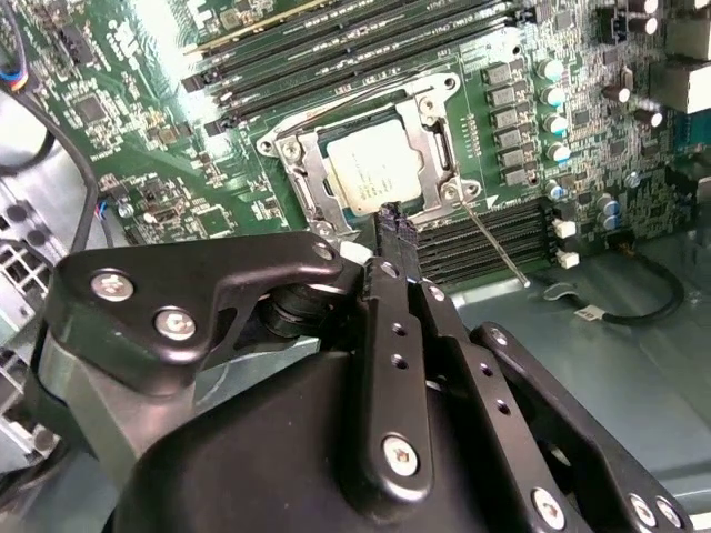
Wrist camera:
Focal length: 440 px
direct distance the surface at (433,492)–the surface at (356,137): 17 cm
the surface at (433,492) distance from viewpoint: 7 cm
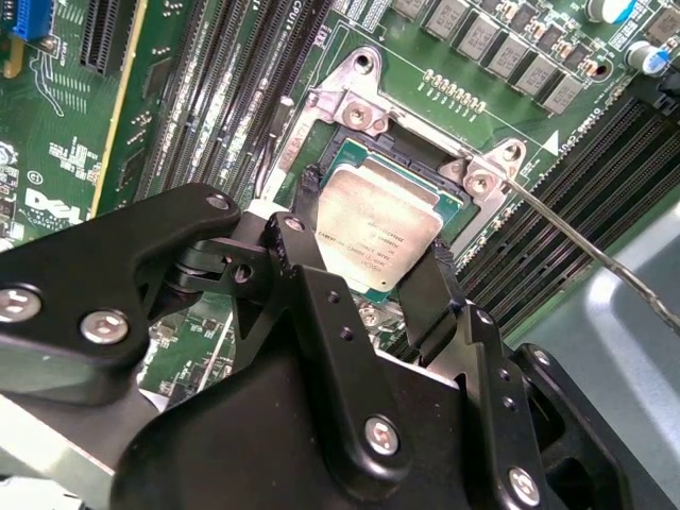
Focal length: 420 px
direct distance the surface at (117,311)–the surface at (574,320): 17 cm
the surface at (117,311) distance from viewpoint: 7 cm
